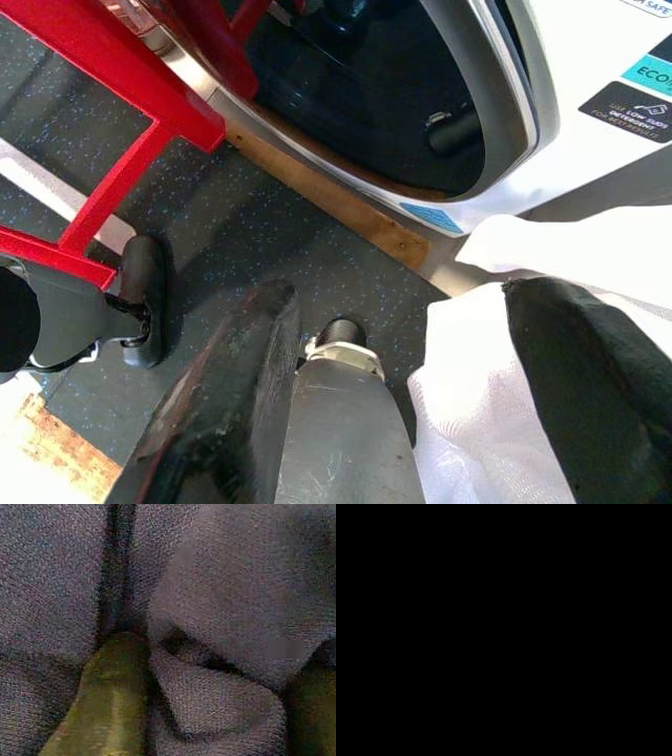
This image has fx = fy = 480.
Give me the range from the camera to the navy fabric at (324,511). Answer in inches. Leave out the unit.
2.5
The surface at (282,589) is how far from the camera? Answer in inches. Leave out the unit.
2.8
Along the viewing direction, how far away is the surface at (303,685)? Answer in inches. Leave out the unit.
2.9
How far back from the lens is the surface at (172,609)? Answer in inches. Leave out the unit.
3.2
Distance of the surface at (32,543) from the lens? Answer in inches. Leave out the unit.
3.1
